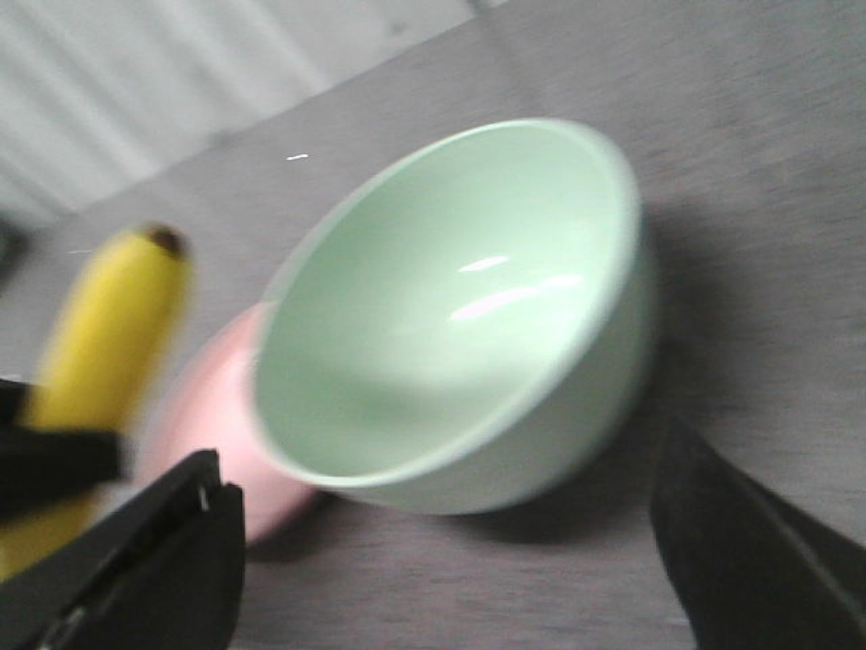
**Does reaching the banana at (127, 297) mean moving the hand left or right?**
left

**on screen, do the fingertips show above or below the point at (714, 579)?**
above

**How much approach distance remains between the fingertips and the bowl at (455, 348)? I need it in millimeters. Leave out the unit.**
243

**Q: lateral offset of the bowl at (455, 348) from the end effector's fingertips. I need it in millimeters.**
10 right

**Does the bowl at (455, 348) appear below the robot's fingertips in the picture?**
no

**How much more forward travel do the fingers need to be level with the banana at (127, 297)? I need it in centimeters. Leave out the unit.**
11.5

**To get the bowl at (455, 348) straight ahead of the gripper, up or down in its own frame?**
down

